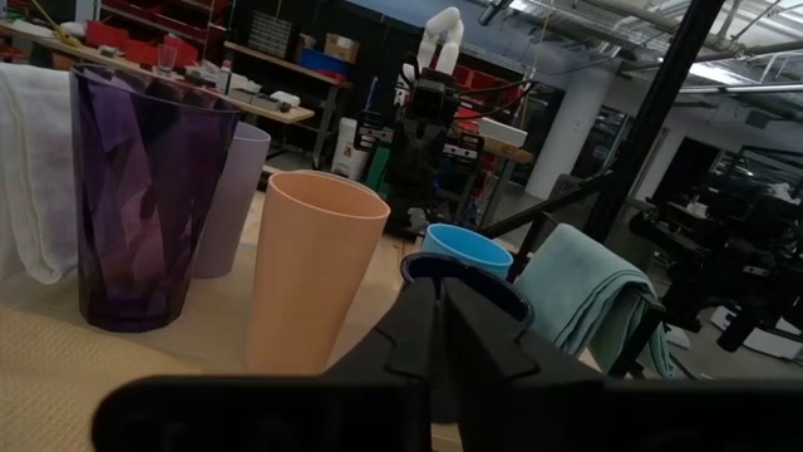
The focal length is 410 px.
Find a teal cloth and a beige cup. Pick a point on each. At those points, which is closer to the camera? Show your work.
Teal cloth: pixel (575, 276), depth ≈ 30.6 cm
Beige cup: pixel (324, 215), depth ≈ 24.6 cm
Comparison: 24.6 < 30.6
Answer: beige cup
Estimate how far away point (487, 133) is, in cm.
270.9
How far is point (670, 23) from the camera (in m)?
4.703
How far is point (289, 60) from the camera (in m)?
5.510
